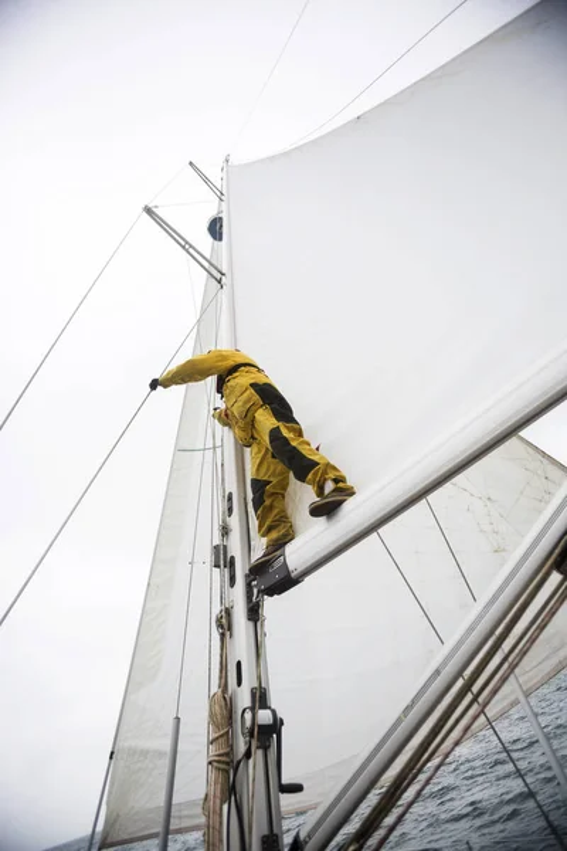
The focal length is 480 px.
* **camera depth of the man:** 3.17 m
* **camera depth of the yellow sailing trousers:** 3.11 m
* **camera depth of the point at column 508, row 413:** 2.00 m
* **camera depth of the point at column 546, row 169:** 2.80 m
